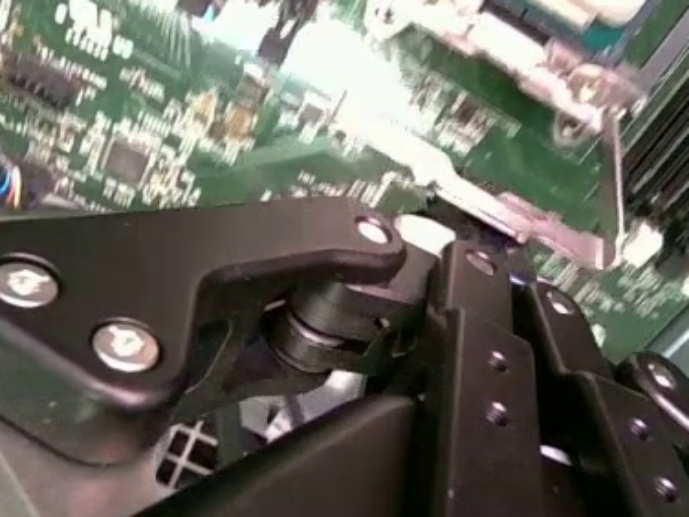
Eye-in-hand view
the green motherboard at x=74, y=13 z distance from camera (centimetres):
19.4
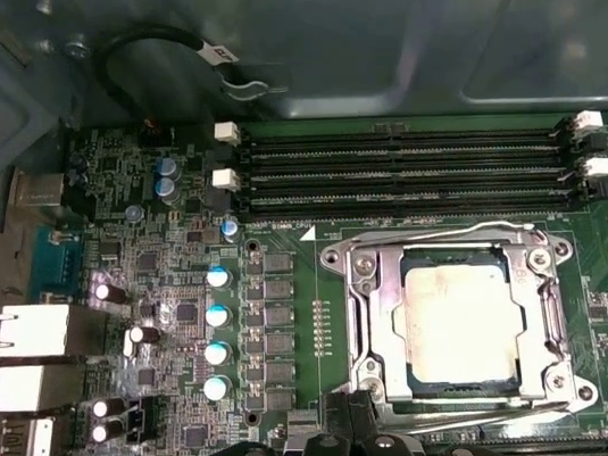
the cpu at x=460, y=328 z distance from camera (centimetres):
16.7
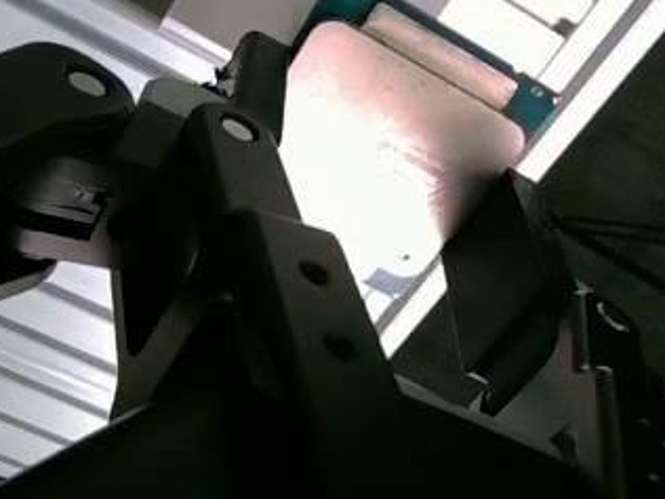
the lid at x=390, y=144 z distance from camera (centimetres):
14.6
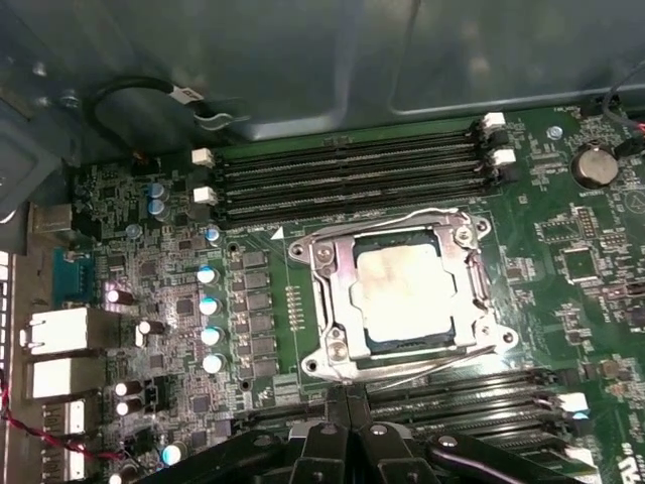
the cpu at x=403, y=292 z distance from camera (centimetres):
18.9
